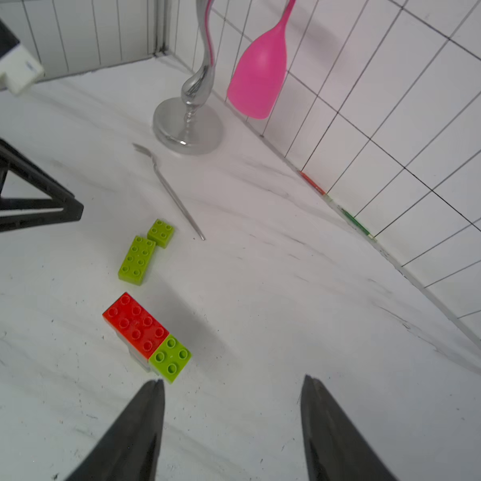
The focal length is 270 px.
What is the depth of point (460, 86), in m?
0.372
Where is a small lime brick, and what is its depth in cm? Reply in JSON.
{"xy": [170, 354], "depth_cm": 27.1}
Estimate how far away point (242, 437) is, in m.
0.332
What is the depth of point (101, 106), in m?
0.547
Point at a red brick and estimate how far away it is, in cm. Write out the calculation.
Location: (134, 323)
Edges: (114, 302), (158, 346)
Apparent size = √((158 − 114)² + (346 − 302)²) = 62 px
Real size ≈ 6.3 cm
Distance = focal length × real size / apparent size = 270 × 6.3 / 62 = 27.4 cm
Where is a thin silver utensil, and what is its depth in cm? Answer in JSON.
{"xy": [176, 199], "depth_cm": 47.9}
